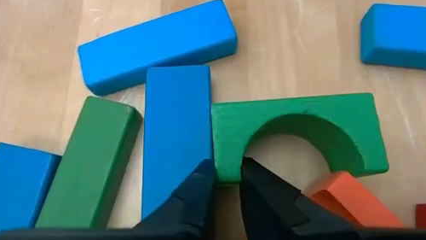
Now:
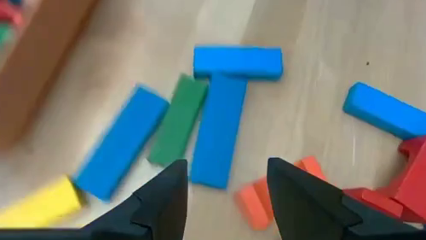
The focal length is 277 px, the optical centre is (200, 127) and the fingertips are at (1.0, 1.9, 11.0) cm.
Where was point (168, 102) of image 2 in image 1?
[57, 154]
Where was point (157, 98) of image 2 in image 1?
[37, 152]
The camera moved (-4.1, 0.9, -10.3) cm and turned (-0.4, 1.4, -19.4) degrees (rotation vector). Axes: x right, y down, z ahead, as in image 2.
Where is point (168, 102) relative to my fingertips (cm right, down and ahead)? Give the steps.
Match in image 1: (57, 154)
Lens distortion: small
With the camera's turn undone = (57, 154) rotated by (0.4, -1.4, 19.4) degrees = (48, 102)
Shift in x = 48 - 168 = -120 px
Pixels from centre = 48 - 200 = -152 px
Depth = (focal length * move right - pixels from centre * move ahead) / shift = (277 * (-4.1) - (-152) * (-10.3)) / (-120) = (-1135.7 - 1565.6) / (-120) = -2701.3 / (-120) = 22.5 cm
Right of the camera = (x - centre x) * depth / focal length = (168 - 200) * 22.5 / 277 = -2.6 cm
Down from the camera = (y - centre y) * depth / focal length = (102 - 127) * 22.5 / 277 = -2.0 cm
From the fingertips = (right, down, depth) - fingertips = (-2.6, -2.0, 22.5) - (1.0, 1.9, 11.0) = (-3.6, -3.9, 11.5) cm
Between the fingers? no
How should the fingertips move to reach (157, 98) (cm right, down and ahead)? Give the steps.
Match in image 1: (37, 152)
Lens distortion: small
With the camera's turn undone = (37, 152) rotated by (0.4, -1.4, 19.4) degrees = (29, 93)
Shift in x = 29 - 157 = -128 px
Pixels from centre = 29 - 200 = -171 px
Depth = (focal length * move right - pixels from centre * move ahead) / shift = (277 * (-4.1) - (-171) * (-10.3)) / (-128) = (-1135.7 - 1761.3) / (-128) = -2897 / (-128) = 22.6 cm
Right of the camera = (x - centre x) * depth / focal length = (157 - 200) * 22.6 / 277 = -3.5 cm
Down from the camera = (y - centre y) * depth / focal length = (98 - 127) * 22.6 / 277 = -2.4 cm
From the fingertips = (right, down, depth) - fingertips = (-3.5, -2.4, 22.6) - (1.0, 1.9, 11.0) = (-4.5, -4.3, 11.6) cm
Between the fingers? no
